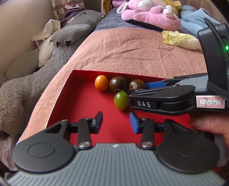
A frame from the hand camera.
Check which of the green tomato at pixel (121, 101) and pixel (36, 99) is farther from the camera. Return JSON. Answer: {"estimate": "pixel (36, 99)"}
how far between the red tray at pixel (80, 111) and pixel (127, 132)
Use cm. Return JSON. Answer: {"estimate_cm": 9.8}
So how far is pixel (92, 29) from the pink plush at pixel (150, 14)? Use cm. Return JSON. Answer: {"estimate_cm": 56.1}
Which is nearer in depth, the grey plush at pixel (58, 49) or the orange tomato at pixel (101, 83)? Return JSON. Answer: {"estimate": "orange tomato"}
